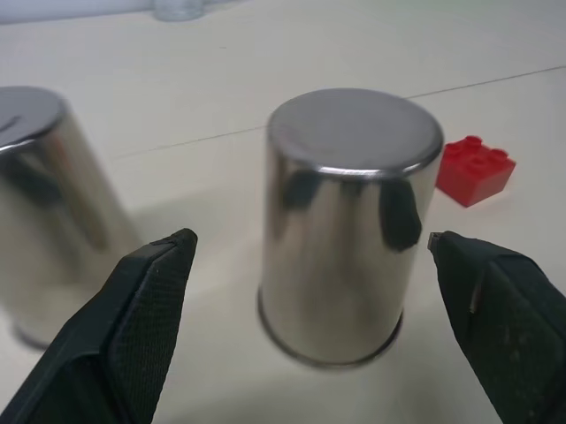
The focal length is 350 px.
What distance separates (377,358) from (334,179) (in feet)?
0.236

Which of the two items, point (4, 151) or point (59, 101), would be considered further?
point (59, 101)

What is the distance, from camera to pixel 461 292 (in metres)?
0.080

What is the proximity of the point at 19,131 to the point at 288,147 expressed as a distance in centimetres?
7.4

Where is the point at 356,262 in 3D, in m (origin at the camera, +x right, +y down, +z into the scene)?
(0.020, 0.014, 0.095)

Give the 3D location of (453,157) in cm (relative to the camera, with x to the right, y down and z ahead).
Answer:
(9.3, -3.0, 18.9)

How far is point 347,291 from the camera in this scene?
10.1 cm

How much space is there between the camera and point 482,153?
192mm

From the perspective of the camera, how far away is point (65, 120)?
0.348 feet

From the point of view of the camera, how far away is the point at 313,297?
10.5 centimetres

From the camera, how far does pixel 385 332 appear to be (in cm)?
12.0

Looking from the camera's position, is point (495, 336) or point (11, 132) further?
point (11, 132)

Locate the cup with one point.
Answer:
[346, 222]

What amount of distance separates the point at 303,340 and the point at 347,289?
0.030 m

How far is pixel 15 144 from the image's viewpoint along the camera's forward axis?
9.1 cm

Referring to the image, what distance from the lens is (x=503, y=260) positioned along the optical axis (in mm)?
70

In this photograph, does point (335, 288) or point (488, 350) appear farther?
point (335, 288)
